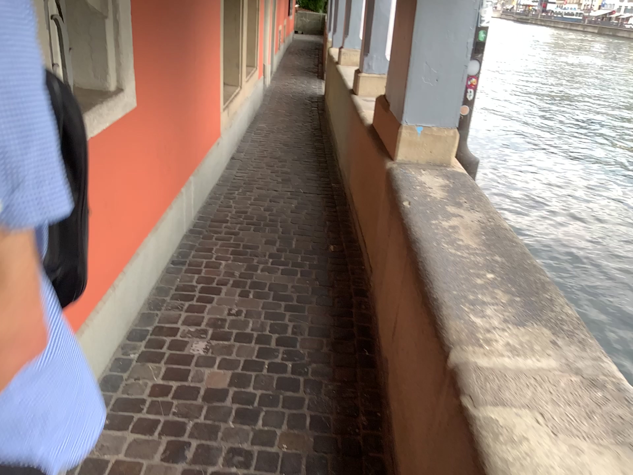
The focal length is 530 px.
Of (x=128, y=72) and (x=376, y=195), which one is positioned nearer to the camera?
(x=128, y=72)

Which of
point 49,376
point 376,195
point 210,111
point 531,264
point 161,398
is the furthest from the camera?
point 210,111

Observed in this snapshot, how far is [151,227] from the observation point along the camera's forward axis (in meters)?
2.61

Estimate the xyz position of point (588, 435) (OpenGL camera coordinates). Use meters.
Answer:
(0.54, -0.39, -1.03)

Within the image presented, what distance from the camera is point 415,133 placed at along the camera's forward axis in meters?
2.69

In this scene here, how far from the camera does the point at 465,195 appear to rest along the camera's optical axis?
2.28 meters

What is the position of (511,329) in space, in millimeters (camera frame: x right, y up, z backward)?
(517, -235, -1355)

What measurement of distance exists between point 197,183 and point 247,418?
209 centimetres

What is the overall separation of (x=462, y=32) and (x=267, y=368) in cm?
176

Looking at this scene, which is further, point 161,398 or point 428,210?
point 428,210

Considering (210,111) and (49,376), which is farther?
(210,111)

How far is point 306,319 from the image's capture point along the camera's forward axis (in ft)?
8.27

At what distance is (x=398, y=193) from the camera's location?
2.30 m

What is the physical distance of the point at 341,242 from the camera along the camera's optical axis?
337cm

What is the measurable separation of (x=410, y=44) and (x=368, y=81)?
5.87 feet

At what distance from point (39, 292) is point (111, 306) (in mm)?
1797

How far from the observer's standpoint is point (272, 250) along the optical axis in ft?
10.4

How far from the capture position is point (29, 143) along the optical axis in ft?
1.36

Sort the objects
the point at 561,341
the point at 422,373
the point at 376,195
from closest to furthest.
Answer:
the point at 561,341 → the point at 422,373 → the point at 376,195

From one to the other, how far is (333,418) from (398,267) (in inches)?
24.0

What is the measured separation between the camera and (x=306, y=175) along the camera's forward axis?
4.59m

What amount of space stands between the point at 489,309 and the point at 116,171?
1472mm

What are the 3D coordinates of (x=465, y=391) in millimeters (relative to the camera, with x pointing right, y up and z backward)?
(334, -333, -1145)
